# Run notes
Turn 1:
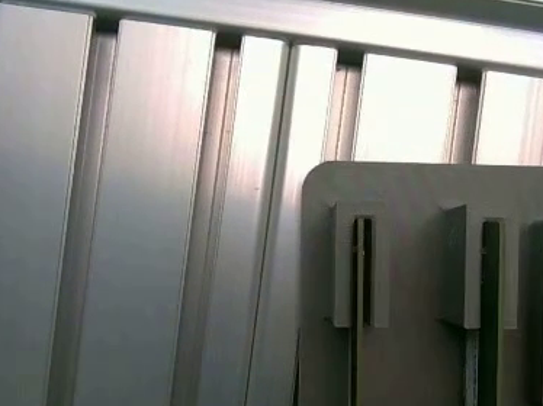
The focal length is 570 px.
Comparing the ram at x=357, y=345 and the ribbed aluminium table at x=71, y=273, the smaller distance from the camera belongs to the ram.
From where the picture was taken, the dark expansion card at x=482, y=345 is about 15.8 cm away.
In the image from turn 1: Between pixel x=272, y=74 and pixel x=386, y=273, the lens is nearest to pixel x=386, y=273.
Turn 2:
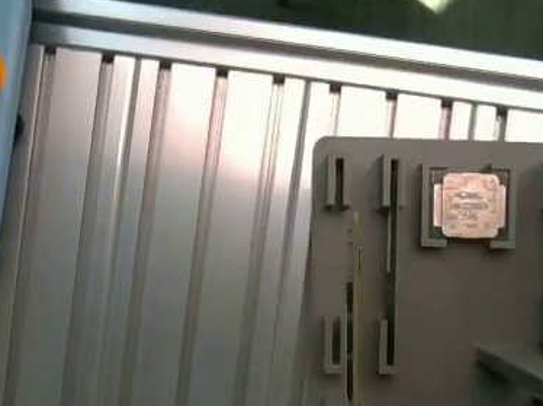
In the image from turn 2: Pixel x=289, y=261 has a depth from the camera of 40.2 cm.
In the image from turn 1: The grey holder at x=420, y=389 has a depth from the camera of 17.5 cm.
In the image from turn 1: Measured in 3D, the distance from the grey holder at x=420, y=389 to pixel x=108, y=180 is 12.2 cm.
